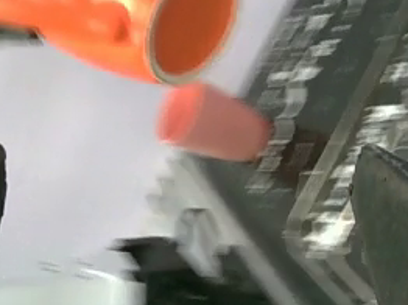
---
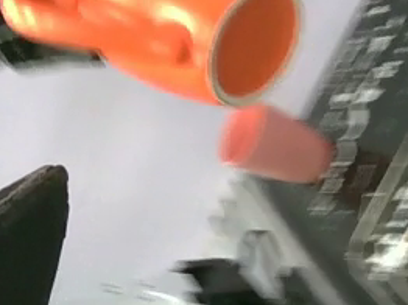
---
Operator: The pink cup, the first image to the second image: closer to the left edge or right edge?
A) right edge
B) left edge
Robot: A)
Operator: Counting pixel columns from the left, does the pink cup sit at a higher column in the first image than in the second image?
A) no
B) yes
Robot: A)
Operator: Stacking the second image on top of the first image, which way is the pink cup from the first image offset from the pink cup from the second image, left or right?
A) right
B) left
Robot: B)
